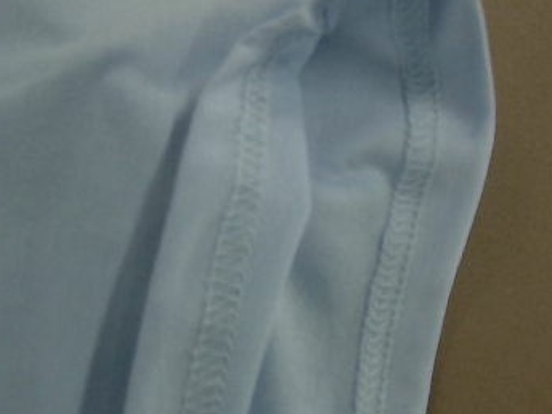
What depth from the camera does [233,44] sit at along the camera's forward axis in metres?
0.18

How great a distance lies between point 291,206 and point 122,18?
0.06 meters

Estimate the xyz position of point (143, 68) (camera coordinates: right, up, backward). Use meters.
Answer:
(-0.031, 0.032, -0.170)

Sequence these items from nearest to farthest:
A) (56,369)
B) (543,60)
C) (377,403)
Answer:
(56,369), (377,403), (543,60)

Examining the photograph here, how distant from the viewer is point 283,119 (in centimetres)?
17.8

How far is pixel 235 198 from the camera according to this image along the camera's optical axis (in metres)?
0.17

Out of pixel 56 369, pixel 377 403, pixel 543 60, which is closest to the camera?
pixel 56 369

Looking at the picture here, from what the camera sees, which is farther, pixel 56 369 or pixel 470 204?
pixel 470 204

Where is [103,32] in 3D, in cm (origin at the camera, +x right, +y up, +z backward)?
(-4.0, 4.1, -16.9)

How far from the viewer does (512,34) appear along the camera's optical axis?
0.21m

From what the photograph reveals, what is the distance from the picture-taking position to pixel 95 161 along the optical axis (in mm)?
163

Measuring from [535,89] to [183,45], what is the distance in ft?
0.31

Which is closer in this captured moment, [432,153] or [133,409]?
[133,409]

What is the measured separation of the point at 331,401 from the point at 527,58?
0.346ft

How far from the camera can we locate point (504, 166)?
19.9 centimetres

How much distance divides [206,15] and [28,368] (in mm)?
91

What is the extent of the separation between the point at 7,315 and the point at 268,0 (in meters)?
0.10

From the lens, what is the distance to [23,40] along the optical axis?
0.532 ft

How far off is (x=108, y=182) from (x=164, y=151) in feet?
0.05

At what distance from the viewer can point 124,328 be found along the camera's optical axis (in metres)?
0.16

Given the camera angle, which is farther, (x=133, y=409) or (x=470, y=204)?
(x=470, y=204)

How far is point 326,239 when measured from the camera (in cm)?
17.8

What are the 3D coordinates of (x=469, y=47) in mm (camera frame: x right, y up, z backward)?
(48, 40, -193)
